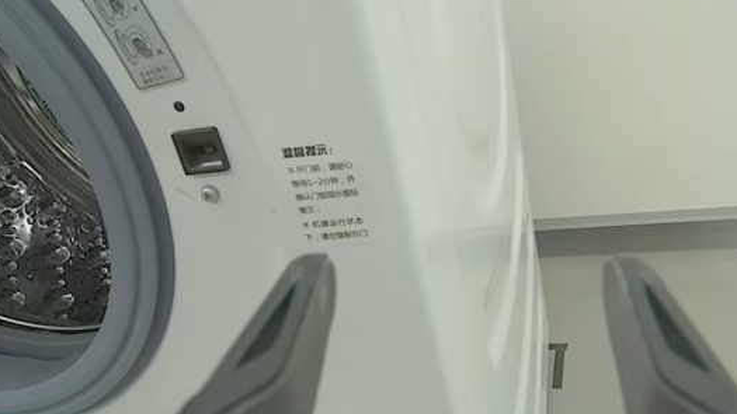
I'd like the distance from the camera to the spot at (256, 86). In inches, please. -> 10.4 in
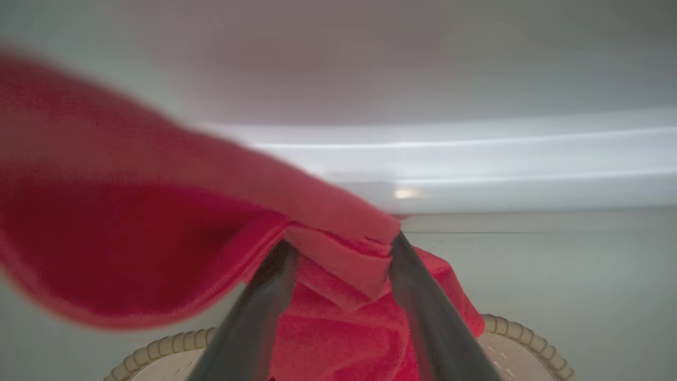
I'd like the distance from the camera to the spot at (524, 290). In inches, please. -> 10.9 in
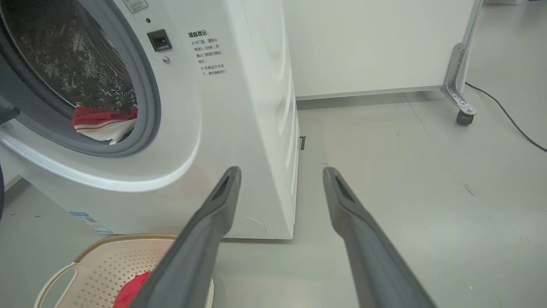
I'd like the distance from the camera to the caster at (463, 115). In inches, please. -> 26.2 in
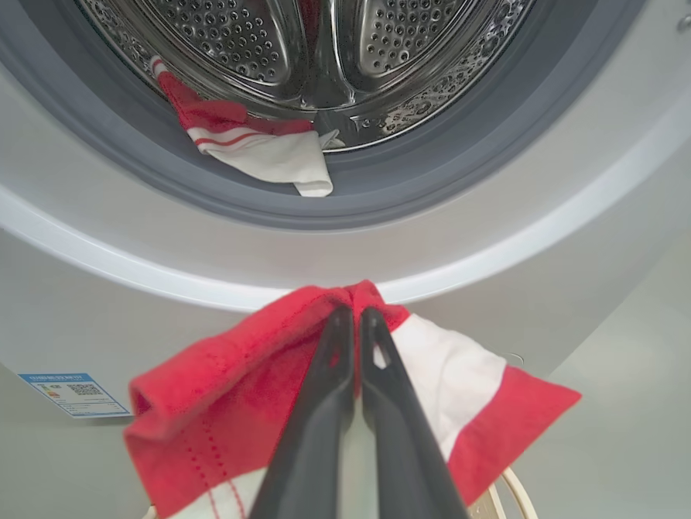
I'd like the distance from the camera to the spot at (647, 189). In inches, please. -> 9.4 in
